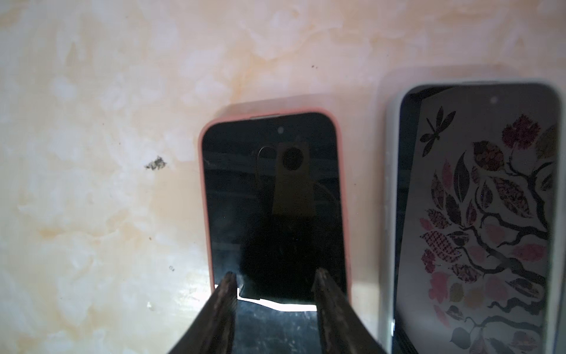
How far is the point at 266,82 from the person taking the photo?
0.115m

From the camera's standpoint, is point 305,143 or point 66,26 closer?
point 305,143

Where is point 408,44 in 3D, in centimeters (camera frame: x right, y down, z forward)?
(7.3, -6.3, 10.8)

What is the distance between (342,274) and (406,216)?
4.3 cm

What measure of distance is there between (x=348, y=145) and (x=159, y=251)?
128 millimetres

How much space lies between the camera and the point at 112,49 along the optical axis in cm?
12.2

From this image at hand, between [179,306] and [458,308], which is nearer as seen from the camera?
[458,308]

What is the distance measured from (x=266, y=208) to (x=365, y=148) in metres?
0.064

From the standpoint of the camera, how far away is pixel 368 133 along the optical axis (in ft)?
0.363

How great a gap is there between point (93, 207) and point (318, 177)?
14.1cm

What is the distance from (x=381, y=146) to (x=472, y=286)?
7.9 centimetres

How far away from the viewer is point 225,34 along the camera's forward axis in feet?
0.379

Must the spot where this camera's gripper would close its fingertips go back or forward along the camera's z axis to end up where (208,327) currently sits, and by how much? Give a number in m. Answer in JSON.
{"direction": "back", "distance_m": 0.031}

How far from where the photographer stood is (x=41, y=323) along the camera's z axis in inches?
5.20

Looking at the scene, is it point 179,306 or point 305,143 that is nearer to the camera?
point 305,143

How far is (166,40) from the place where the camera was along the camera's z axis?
4.67 inches

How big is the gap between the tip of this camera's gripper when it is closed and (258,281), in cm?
1.8

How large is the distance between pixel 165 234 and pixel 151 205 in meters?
0.019

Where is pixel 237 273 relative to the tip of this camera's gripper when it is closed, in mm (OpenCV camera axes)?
(-20, 4, 16)

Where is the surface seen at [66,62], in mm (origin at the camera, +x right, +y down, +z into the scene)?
(-131, -63, 125)

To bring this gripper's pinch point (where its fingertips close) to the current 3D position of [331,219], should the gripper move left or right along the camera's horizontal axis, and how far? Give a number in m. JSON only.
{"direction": "right", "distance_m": 0.030}

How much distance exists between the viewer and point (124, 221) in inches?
4.90

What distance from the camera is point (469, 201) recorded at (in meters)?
0.099

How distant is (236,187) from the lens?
0.108 metres

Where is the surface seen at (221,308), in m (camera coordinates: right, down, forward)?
(-0.019, 0.048, 0.072)
